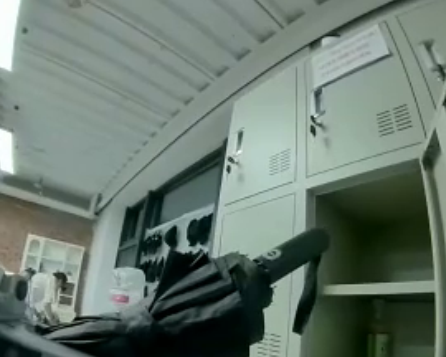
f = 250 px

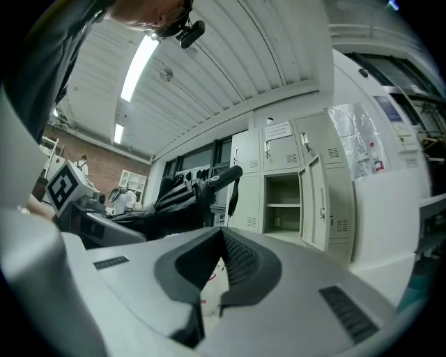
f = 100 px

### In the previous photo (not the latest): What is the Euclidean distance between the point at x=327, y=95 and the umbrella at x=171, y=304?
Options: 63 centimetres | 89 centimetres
63 centimetres

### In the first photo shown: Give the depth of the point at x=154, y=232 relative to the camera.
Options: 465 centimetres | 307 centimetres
307 centimetres

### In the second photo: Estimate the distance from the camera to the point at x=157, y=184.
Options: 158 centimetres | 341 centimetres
341 centimetres

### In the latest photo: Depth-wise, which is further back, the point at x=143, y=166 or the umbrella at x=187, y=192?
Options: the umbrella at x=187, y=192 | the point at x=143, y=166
the point at x=143, y=166

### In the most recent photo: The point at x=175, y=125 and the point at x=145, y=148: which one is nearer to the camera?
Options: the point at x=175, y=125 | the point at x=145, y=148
the point at x=175, y=125

